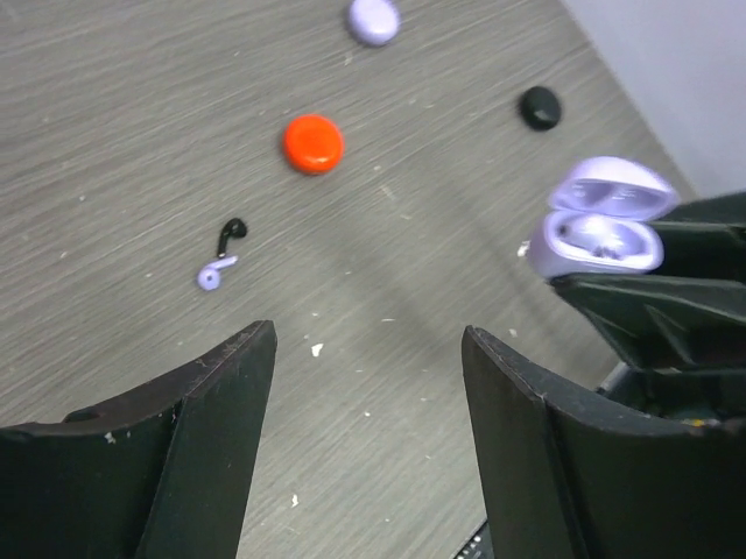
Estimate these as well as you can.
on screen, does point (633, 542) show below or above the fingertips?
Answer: Below
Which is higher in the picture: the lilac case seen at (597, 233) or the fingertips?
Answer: The lilac case seen at (597, 233)
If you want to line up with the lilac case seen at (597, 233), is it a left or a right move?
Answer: Right
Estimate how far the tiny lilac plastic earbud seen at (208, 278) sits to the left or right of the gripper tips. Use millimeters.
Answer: 116 mm to the left
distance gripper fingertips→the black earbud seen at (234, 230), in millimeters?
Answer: Around 222 mm
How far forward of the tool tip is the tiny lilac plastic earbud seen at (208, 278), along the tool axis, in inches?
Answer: Around 5 in
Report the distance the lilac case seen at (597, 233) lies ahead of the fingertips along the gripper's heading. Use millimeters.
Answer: Around 38 mm
